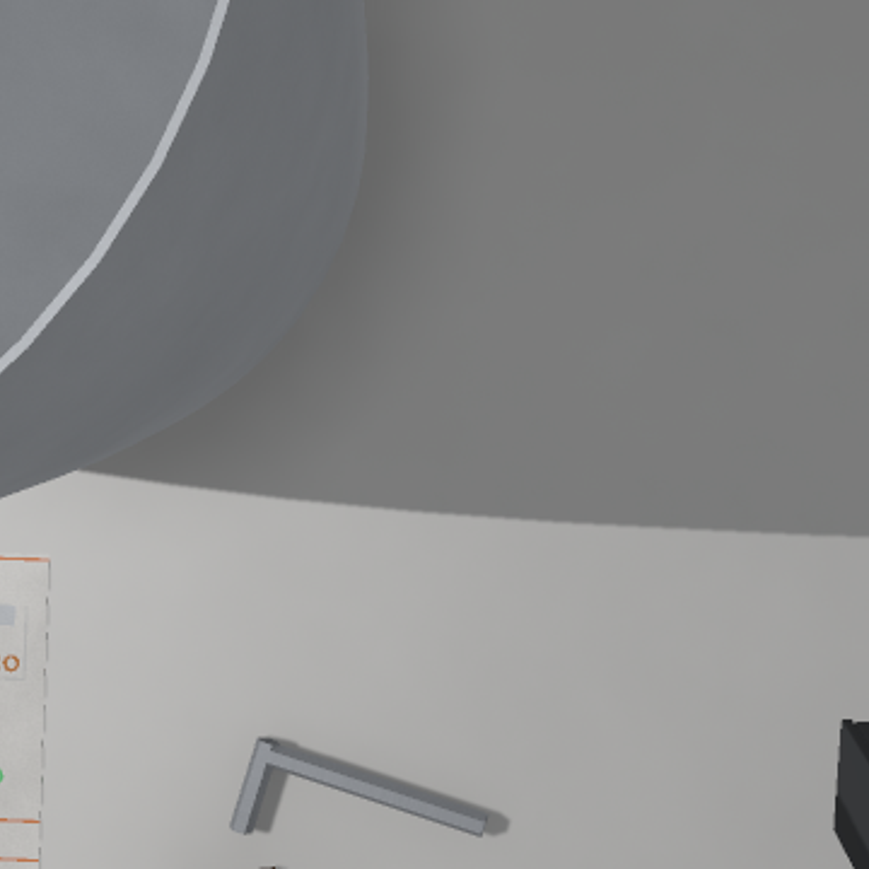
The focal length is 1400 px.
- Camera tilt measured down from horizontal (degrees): 83°
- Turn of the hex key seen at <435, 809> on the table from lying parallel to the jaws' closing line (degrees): 17°
